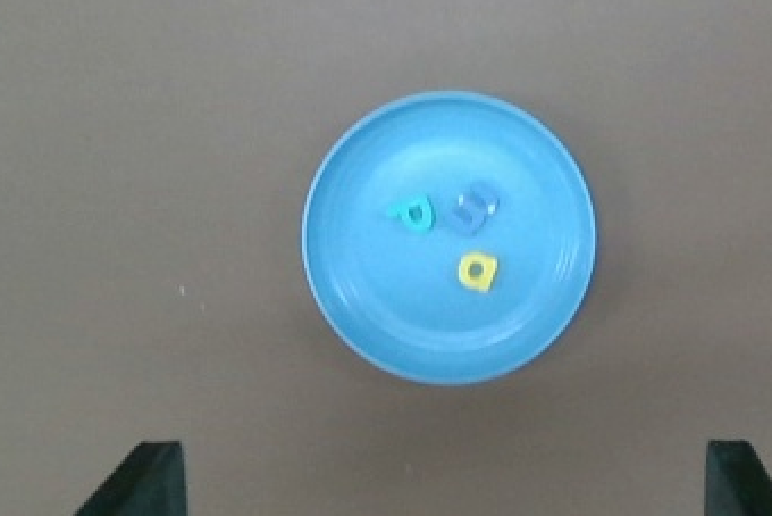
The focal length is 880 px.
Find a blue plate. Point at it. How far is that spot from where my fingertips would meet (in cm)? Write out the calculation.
Where the fingertips would meet: pixel (449, 461), depth ≈ 16.4 cm
Blue plate: pixel (448, 232), depth ≈ 61.0 cm
Forward = object depth - fingertip depth = 61.0 - 16.4 = 44.6 cm
Right of the fingertips ≈ -2.8 cm
Down from the fingertips ≈ 1.0 cm
Straight-line distance = √(forward² + right² + down²) = √(44.6² + (-2.8)² + 1.0²) = 44.7 cm
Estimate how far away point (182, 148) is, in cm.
61.1
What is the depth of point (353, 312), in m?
0.60
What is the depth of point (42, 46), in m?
0.61
